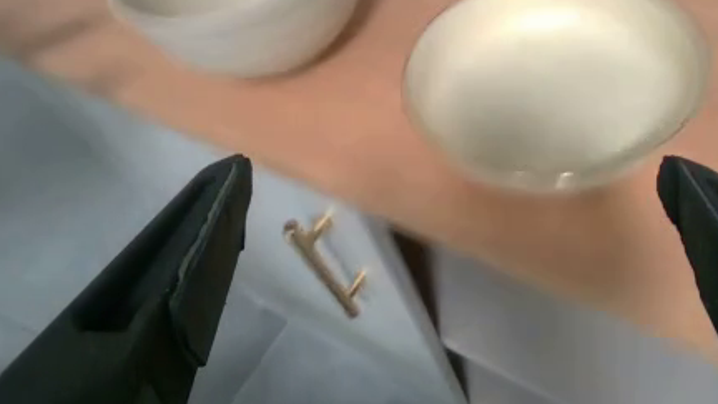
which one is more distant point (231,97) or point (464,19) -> The farther one is point (231,97).
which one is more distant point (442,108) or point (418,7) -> The farther one is point (418,7).
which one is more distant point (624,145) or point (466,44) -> The farther one is point (466,44).
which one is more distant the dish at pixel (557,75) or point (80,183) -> The farther one is point (80,183).
